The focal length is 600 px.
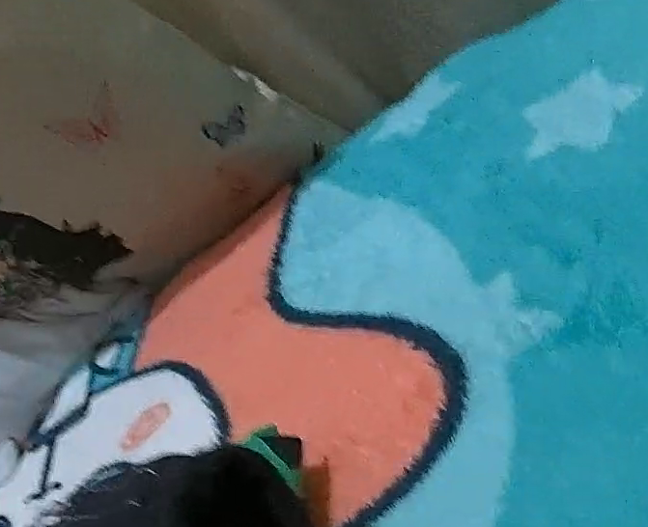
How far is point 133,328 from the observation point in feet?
1.300

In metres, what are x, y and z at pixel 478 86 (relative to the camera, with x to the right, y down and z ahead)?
(0.081, -0.093, 0.290)

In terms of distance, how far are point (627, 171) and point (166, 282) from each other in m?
0.317

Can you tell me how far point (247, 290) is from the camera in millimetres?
314

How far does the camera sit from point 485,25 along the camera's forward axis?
0.338 m

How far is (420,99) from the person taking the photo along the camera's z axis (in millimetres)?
319

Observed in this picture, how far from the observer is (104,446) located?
32.0 cm

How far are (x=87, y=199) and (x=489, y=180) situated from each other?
0.733ft

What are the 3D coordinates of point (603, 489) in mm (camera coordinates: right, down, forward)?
(69, 47, 124)

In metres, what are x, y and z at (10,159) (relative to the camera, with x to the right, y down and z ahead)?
(-0.167, -0.066, 0.294)

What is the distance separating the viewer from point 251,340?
0.281m

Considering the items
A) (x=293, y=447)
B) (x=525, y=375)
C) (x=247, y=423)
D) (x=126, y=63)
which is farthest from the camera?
(x=126, y=63)

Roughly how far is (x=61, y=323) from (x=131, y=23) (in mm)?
245

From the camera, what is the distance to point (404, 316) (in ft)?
0.728

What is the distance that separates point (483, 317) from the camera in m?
0.195

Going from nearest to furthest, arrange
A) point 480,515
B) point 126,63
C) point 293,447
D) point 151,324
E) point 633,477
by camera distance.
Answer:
point 633,477, point 480,515, point 293,447, point 126,63, point 151,324

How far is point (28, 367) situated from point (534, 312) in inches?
14.93

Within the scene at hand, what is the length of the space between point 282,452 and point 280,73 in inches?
9.33

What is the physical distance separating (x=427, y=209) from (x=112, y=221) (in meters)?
0.195

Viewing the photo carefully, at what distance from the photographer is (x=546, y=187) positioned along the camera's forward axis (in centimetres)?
21.4

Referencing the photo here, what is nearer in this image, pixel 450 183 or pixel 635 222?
pixel 635 222

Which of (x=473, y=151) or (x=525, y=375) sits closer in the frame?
(x=525, y=375)

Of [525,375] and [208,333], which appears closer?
[525,375]
